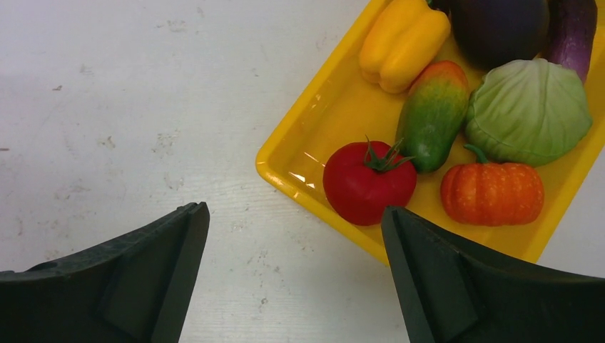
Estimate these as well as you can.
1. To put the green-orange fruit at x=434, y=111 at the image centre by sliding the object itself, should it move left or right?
left
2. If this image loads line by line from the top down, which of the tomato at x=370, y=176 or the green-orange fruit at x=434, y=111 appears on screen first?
the green-orange fruit
